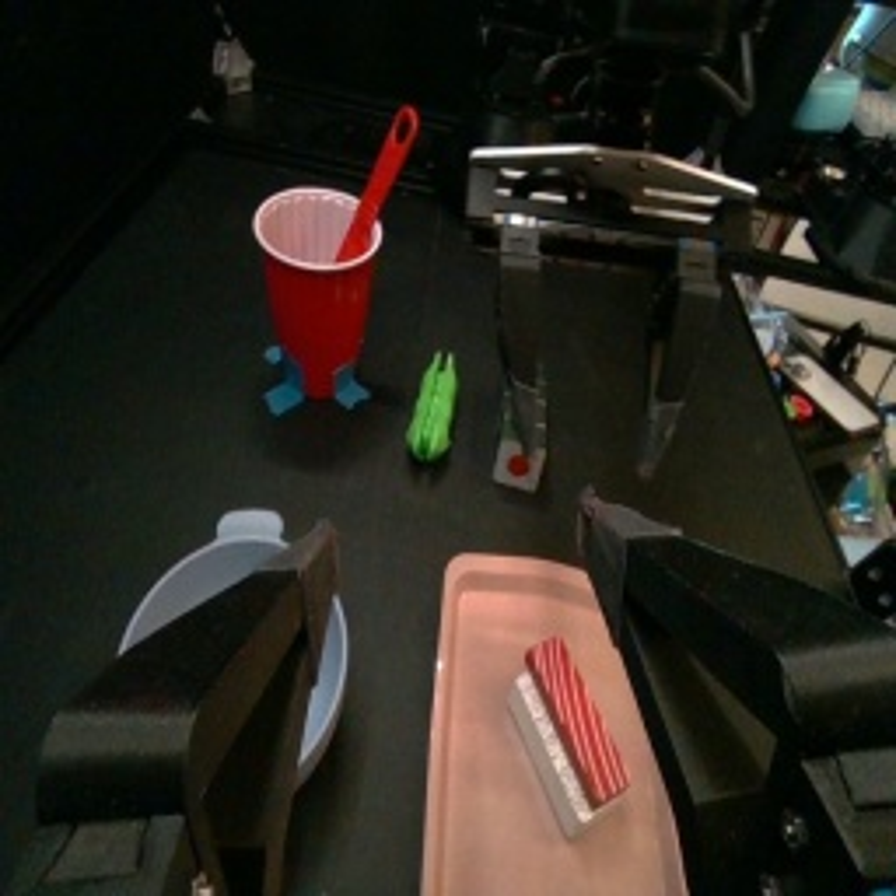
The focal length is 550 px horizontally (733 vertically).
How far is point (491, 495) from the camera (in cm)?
45.0
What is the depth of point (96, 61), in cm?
57.9
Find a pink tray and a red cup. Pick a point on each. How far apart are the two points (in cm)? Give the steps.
Pink tray: pixel (491, 827), depth ≈ 30.9 cm
Red cup: pixel (320, 306), depth ≈ 44.2 cm
Gap across the image ≈ 27.9 cm
Depth gap = 44.2 − 30.9 = 13.3 cm
Distance = √(gap across the image² + depth gap²) = √(27.9² + 13.3²) = 30.9 cm
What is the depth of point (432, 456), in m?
0.453
